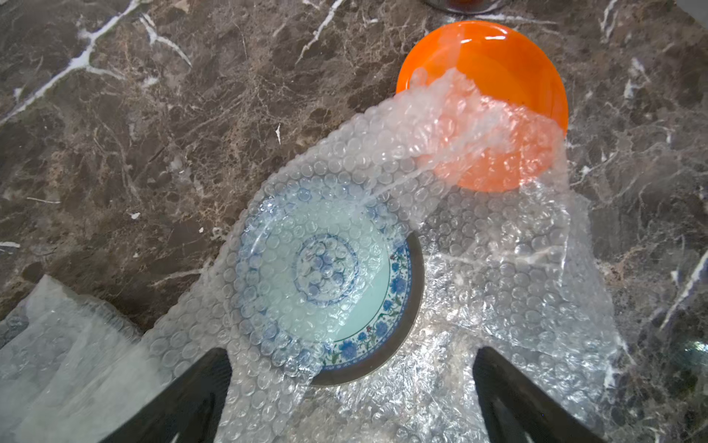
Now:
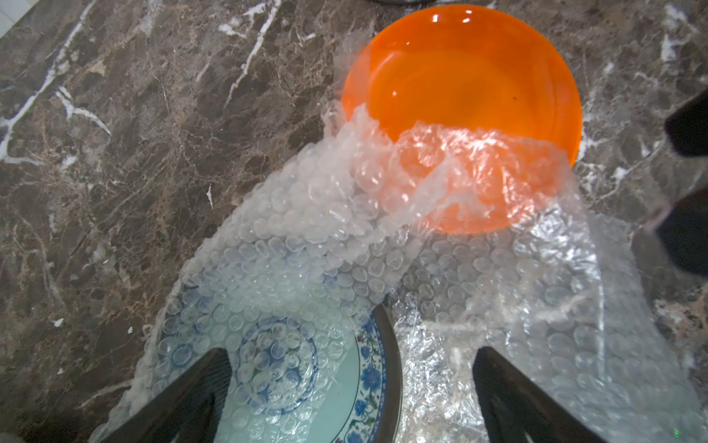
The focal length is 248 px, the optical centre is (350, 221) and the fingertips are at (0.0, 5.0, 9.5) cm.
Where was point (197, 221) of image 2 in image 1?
[265, 151]
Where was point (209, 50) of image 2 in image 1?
[286, 12]
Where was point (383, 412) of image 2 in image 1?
[406, 307]
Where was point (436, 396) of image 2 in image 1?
[442, 305]
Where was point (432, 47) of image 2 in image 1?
[471, 50]
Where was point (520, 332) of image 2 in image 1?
[507, 266]
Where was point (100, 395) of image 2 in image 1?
[172, 278]
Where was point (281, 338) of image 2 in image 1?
[332, 250]
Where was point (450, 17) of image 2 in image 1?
[488, 30]
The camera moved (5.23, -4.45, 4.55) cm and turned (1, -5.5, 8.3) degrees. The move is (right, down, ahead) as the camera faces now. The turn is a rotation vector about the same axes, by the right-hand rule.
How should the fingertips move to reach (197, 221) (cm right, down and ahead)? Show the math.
Match in image 1: (265, 151)
Lens distortion: small
Corrected for the turn = (265, 151) rotated by (-1, 5.5, -8.3) degrees = (283, 168)
Parallax in x = 283 - 197 = 86 px
Pixels from centre = 283 - 350 = -67 px
Depth = (focal length · move right - pixels from centre · move ahead) / parallax = (248 · 5.23 - (-67) · 4.55) / 86 = (1297.04 - (-304.85)) / 86 = 1601.89 / 86 = 18.6 cm
Right of the camera = (x - centre x) · depth / focal length = (197 - 350) · 18.6 / 248 = -11.5 cm
Down from the camera = (y - centre y) · depth / focal length = (221 - 221) · 18.6 / 248 = 0.0 cm
From the fingertips = (right, down, depth) - fingertips = (-11.5, 0.0, 18.6) - (0.0, 5.0, 9.5) = (-11.5, -5.0, 9.1) cm
Between the fingers? no
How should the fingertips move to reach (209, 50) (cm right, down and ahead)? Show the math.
Match in image 1: (286, 12)
Lens distortion: small
Corrected for the turn = (286, 12) rotated by (-1, 5.5, -8.3) degrees = (284, 34)
Parallax in x = 284 - 209 = 75 px
Pixels from centre = 284 - 350 = -66 px
Depth = (focal length · move right - pixels from centre · move ahead) / parallax = (248 · 5.23 - (-66) · 4.55) / 75 = (1297.04 - (-300.3)) / 75 = 1597.34 / 75 = 21.3 cm
Right of the camera ≈ -12.2 cm
Down from the camera ≈ -13.8 cm
From the fingertips = (right, down, depth) - fingertips = (-12.2, -13.8, 21.3) - (0.0, 5.0, 9.5) = (-12.2, -18.8, 11.8) cm
Between the fingers? no
